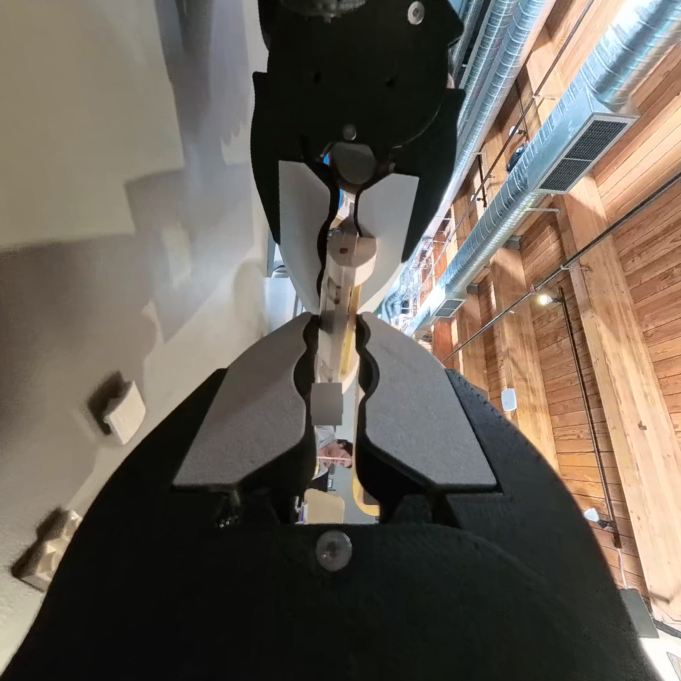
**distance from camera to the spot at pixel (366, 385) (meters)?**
0.104

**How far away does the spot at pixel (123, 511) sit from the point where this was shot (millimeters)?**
59

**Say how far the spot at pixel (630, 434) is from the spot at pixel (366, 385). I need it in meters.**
3.054

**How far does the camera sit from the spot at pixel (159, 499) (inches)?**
2.4

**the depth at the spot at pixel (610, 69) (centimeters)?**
198.9

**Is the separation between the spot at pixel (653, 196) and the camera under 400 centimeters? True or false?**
True.

